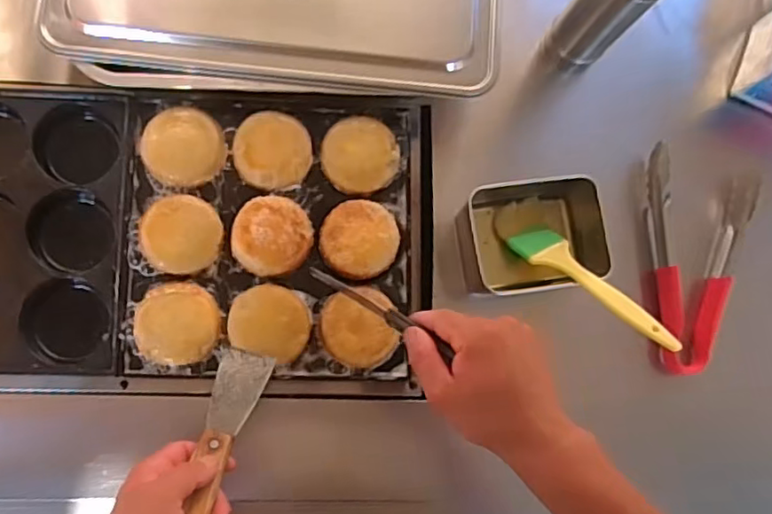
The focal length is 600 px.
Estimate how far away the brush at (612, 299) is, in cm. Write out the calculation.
Opposite edges: (508, 236), (682, 348)
Physical size across the view ~ 19.3 cm
Size in the image = sqrt((682 - 508)**2 + (348 - 236)**2) = 207 px
Depth = focal length * physical size / size in the image = 600 * 19.3 / 207 = 55.9 cm
